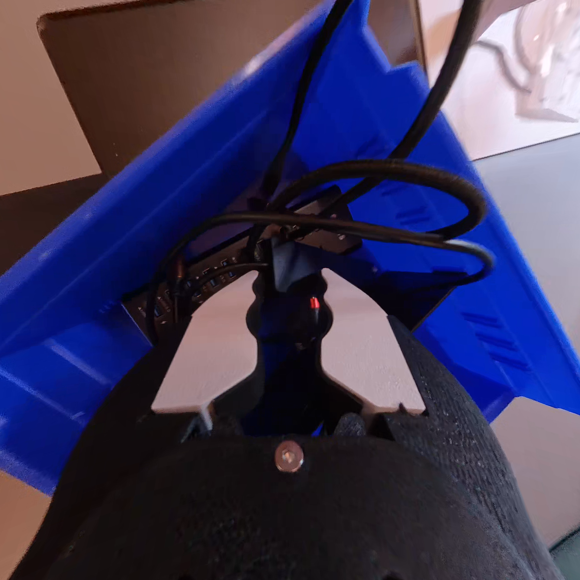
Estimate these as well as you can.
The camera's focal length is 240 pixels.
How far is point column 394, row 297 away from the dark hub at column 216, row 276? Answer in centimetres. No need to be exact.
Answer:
12 centimetres.
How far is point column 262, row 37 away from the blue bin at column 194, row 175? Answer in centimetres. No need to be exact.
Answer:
14 centimetres.
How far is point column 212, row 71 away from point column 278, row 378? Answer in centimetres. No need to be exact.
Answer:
23 centimetres.
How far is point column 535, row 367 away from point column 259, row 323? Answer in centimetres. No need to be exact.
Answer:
20 centimetres.
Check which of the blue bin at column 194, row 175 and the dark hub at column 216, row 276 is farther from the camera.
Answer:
The dark hub.
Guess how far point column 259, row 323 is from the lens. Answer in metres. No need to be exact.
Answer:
0.11 metres.
